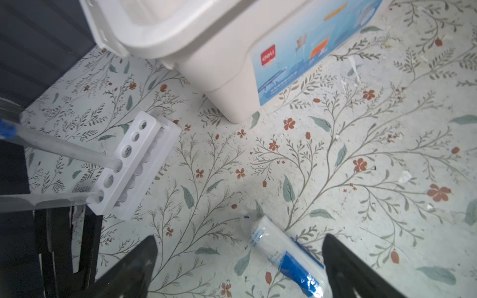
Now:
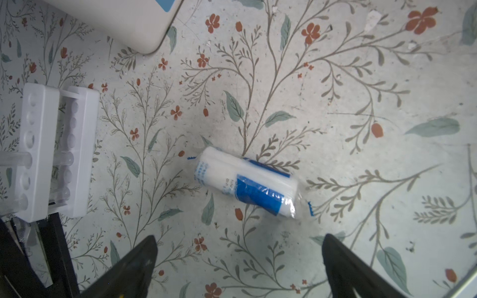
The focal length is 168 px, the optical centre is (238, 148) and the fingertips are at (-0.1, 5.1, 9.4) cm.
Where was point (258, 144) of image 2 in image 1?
[300, 227]
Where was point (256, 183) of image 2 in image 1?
[300, 265]
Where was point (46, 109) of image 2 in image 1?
[149, 135]
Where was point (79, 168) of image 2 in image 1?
[143, 181]
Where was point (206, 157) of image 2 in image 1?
[263, 225]
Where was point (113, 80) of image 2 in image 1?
[196, 126]
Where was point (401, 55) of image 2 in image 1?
[421, 210]
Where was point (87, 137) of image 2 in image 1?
[159, 159]
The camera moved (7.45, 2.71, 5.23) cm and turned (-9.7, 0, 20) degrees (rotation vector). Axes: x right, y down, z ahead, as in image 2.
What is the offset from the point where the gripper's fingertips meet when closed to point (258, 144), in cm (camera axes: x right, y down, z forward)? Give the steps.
In image 1: (300, 227)
Lens distortion: small
Corrected for the turn = (300, 227) rotated by (9.7, 0, -20) degrees = (314, 171)
Disparity in x = 314 − 258 = 56 px
Pixels from centre = 314 − 238 = 76 px
Depth = (focal length × move right − pixels from centre × move ahead) ÷ disparity = (168 × 7.45 − 76 × 5.23) ÷ 56 = (1251.6 − 397.48) ÷ 56 = 854.12 ÷ 56 = 15.3 cm
Right of the camera = (x − centre x) × depth ÷ focal length = (258 − 238) × 15.3 ÷ 168 = 1.8 cm
Down from the camera = (y − centre y) × depth ÷ focal length = (144 − 148) × 15.3 ÷ 168 = -0.4 cm
From the fingertips = (right, down, depth) − fingertips = (1.8, -0.4, 15.3) − (-0.1, 5.1, 9.4) = (1.9, -5.5, 5.9) cm
Would closing now pinch that exact spot? no
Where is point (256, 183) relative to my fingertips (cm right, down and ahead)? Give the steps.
In image 1: (300, 265)
Lens distortion: small
Corrected for the turn = (300, 265) rotated by (9.7, 0, -20) degrees = (323, 203)
Disparity in x = 323 − 256 = 67 px
Pixels from centre = 323 − 238 = 85 px
Depth = (focal length × move right − pixels from centre × move ahead) ÷ disparity = (168 × 7.45 − 85 × 5.23) ÷ 67 = (1251.6 − 444.55) ÷ 67 = 807.05 ÷ 67 = 12.0 cm
Right of the camera ≈ 1.2 cm
Down from the camera ≈ 2.3 cm
From the fingertips = (right, down, depth) − fingertips = (1.2, 2.3, 12.0) − (-0.1, 5.1, 9.4) = (1.3, -2.8, 2.6) cm
Would closing now pinch that exact spot? no
